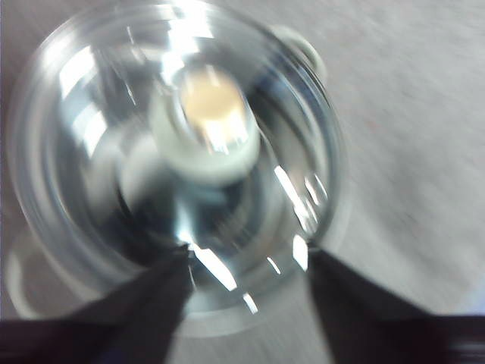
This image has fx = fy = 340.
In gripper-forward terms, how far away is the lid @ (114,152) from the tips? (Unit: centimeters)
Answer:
17.7 centimetres.
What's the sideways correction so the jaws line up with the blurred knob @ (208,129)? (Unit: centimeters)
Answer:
2.4 centimetres to the left.
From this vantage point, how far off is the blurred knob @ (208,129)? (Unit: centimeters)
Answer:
20.1 centimetres.
